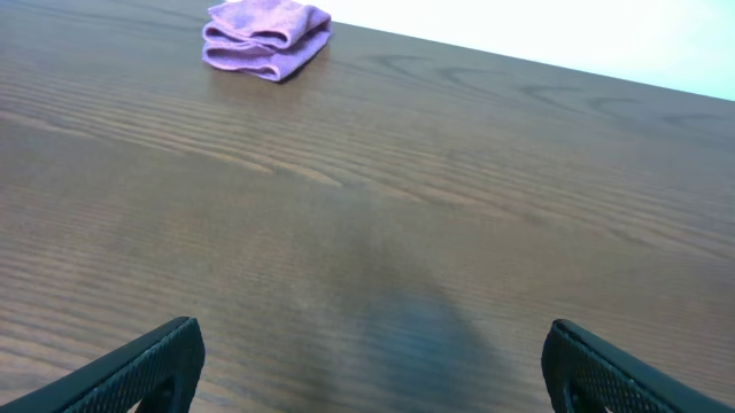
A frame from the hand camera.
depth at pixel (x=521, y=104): 46.5 cm.
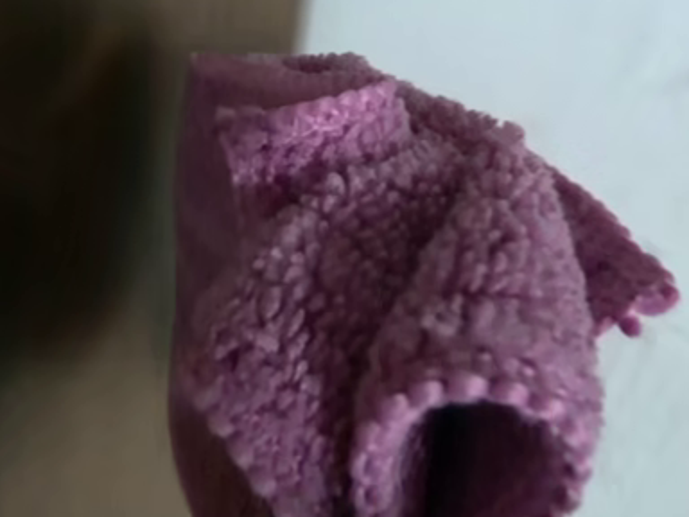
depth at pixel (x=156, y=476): 23.3 cm.
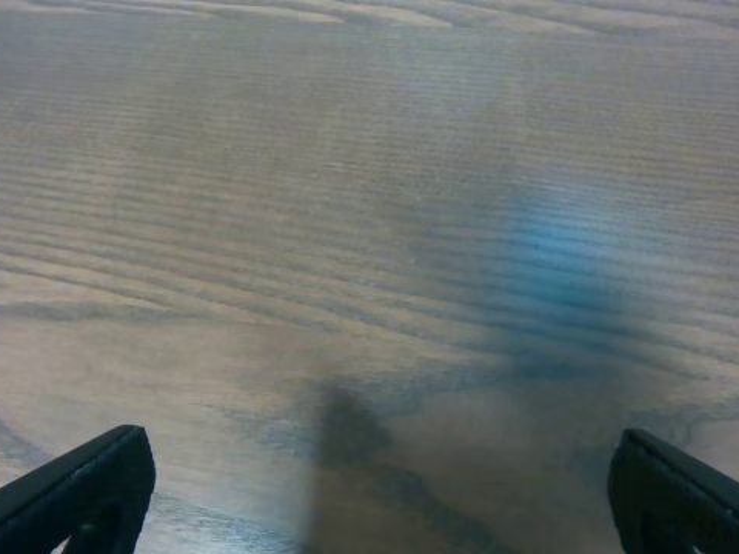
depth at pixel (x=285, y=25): 28.0 cm.
